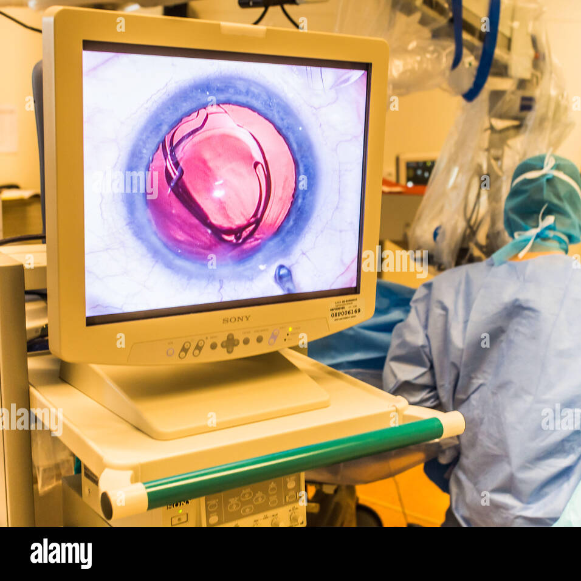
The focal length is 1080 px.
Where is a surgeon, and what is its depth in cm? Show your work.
Pixel: (529, 360)
Edges: (510, 525), (544, 158)
Apparent size = √((544 − 510)² + (525 − 158)²) = 369 px
Physical size ≈ 88.1 cm
Depth = focal length × physical size / apparent size = 1080 × 88.1 / 369 = 257.9 cm
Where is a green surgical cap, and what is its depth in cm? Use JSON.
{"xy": [546, 196], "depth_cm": 271.1}
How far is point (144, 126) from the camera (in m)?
1.759
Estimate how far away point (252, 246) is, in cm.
188.4
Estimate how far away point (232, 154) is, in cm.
184.3
